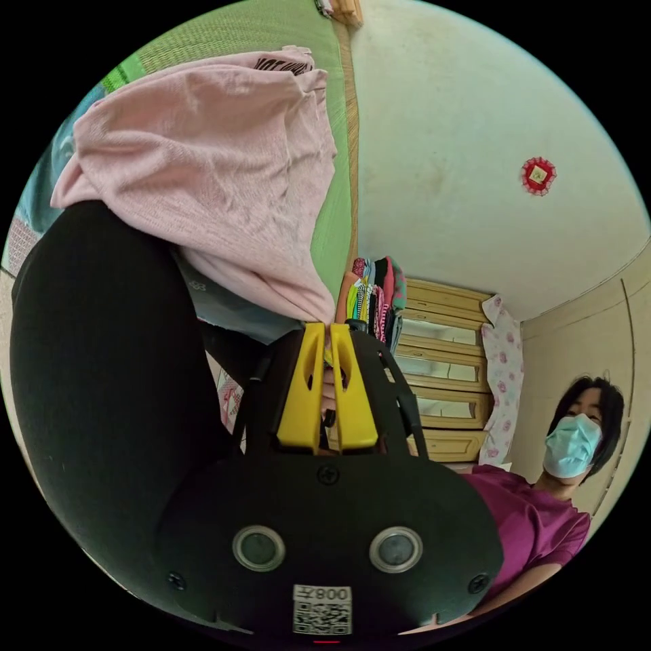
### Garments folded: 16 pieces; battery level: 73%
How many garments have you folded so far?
I have folded 16 pieces so far.

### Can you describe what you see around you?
A yellow-jawed gripper is at the edge of a piece of pink fabric spread over a green surface. A person in a purple-red top and a face mask sits nearby, with a dark-clothed leg on the other side. Behind them are a wooden cabinet, a stack of colourful folded fabric and a pale wall with a round red decoration.

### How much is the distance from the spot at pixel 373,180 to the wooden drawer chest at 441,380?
2.33 metres.

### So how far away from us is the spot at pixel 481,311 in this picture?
2.22 metres.

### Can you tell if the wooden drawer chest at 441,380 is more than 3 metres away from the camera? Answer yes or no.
No.

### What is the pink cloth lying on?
A green bed surface

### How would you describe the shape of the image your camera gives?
It is a circular, fisheye-style view with black corners and strongly curved lines.

